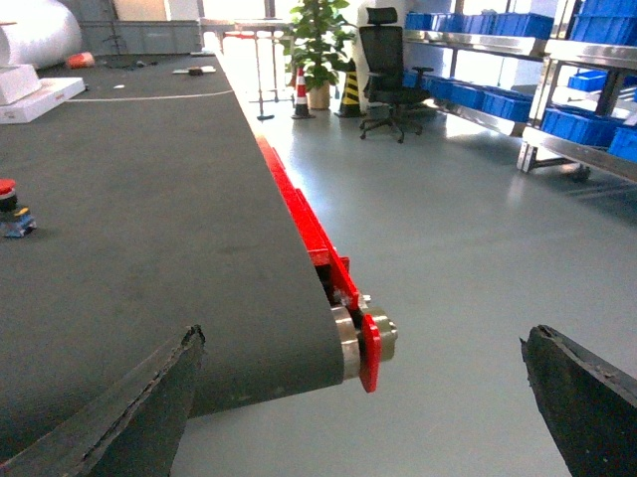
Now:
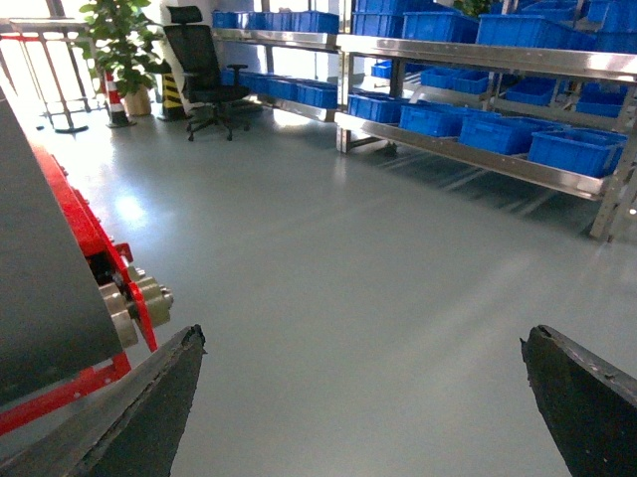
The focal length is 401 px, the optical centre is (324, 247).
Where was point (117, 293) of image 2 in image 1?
[349, 319]
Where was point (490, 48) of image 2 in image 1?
out of view
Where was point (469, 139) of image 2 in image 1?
out of view
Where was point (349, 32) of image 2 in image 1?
[565, 37]
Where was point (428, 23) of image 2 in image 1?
out of view
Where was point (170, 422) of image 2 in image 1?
on the gripper
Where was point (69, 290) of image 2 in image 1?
[303, 305]
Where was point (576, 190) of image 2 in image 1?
out of view
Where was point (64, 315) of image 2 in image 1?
[300, 334]
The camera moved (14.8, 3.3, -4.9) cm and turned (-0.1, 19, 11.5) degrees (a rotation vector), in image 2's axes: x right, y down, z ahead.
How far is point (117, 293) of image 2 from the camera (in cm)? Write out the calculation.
In image 1: (349, 319)
Lens distortion: small
Corrected for the turn = (349, 319) rotated by (0.1, -19, -11.5) degrees = (229, 327)
Shift in x = 229 - 117 = 112 px
Pixels from centre = 229 - 324 = -95 px
Depth = (focal length * move right - pixels from centre * move ahead) / shift = (401 * 14.8 - (-95) * (-4.9)) / 112 = (5934.8 - 465.5) / 112 = 5469.3 / 112 = 48.8 cm
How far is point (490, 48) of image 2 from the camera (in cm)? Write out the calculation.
In image 1: out of view, so can't triangulate
Depth by eye: about 208.4 cm
